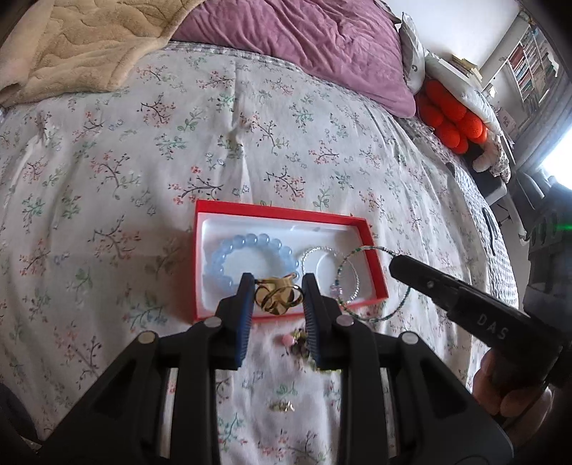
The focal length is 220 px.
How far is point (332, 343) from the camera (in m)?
0.069
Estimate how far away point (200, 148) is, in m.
0.250
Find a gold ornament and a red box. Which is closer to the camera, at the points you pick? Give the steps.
Gold ornament: at (276, 300), depth: about 11.4 cm
Red box: at (279, 210), depth: about 19.3 cm
Depths: 11.4 < 19.3
Answer: gold ornament
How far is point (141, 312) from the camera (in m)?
0.148
